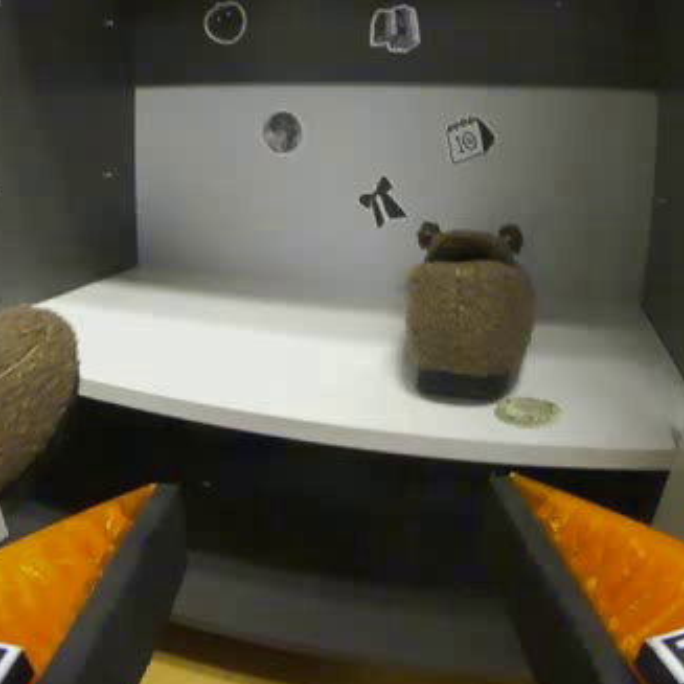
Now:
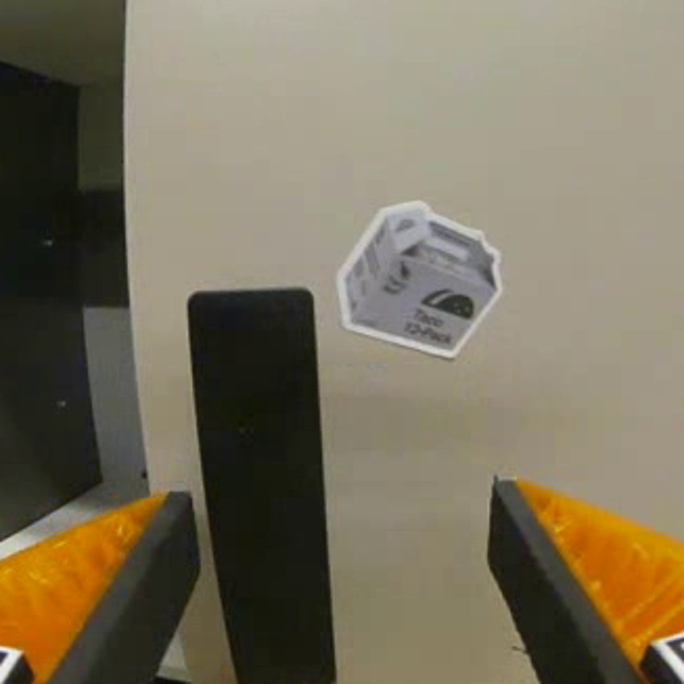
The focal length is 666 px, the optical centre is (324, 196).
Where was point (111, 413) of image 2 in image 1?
[151, 183]
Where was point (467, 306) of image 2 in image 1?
moved
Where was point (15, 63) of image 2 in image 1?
out of view
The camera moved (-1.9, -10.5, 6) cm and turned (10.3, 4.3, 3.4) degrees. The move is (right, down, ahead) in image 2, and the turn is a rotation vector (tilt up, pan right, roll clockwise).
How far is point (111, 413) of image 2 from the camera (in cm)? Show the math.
Same point in image 1: (151, 183)
Lens distortion: too large to triangulate
Estimated depth: about 58.0 cm
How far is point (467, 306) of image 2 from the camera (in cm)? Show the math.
Same point in image 1: it moved, so can't triangulate
Estimated depth: about 18.2 cm
